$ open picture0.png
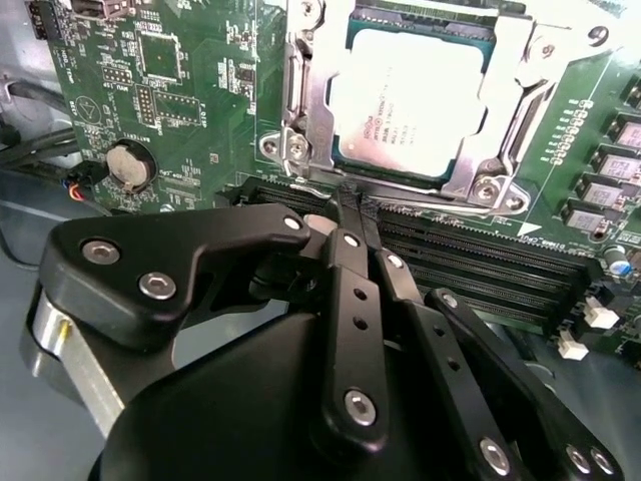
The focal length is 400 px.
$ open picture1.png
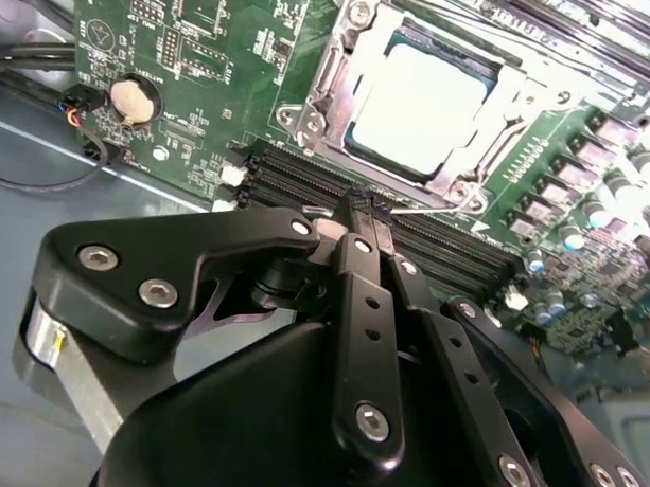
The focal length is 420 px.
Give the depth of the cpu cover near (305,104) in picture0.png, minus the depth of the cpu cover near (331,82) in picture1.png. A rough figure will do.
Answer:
-27 mm
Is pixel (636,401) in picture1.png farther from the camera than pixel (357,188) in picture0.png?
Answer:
yes
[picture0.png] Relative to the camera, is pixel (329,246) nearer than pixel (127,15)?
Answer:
yes
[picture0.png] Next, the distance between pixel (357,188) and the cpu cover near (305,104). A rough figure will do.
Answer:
about 38 mm
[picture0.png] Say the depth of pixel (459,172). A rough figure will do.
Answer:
about 136 mm
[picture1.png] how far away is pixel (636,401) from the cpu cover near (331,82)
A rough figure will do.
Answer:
about 194 mm
